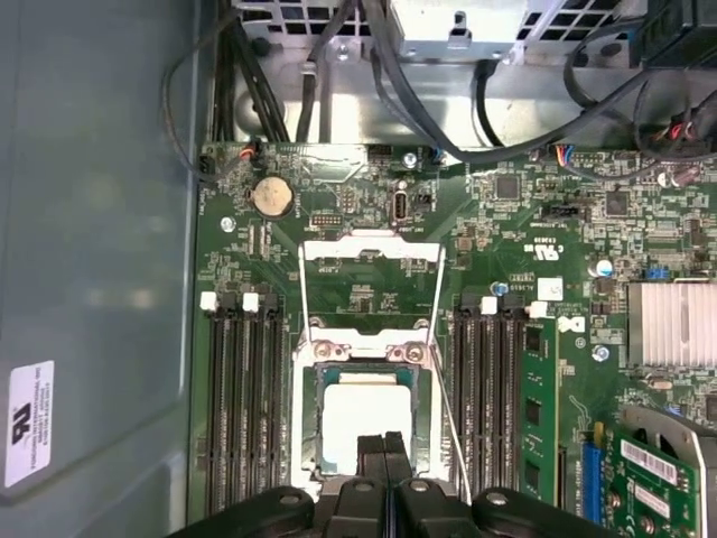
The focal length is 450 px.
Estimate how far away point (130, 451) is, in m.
0.172
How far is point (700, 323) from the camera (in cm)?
22.0
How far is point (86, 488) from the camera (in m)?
0.144
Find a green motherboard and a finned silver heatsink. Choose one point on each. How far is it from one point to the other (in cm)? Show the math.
Green motherboard: pixel (489, 275), depth ≈ 23.1 cm
Finned silver heatsink: pixel (673, 316), depth ≈ 22.0 cm
Offset across the image ≈ 9.3 cm
Depth offset = 23.1 - 22.0 = 1.1 cm
Distance = √(offset across the image² + depth offset²) = √(9.3² + 1.1²) = 9.4 cm
